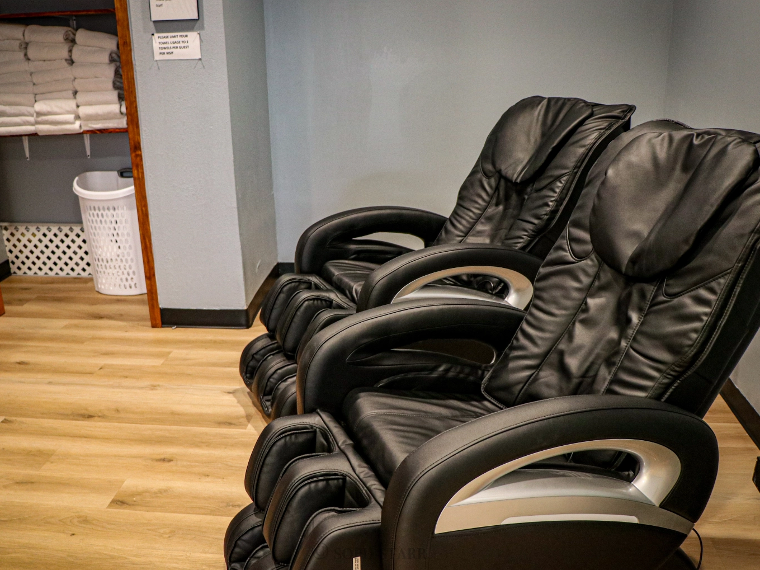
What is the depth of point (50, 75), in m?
3.268
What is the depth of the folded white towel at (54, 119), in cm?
329.1
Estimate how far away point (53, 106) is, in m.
3.270
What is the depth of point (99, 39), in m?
3.225
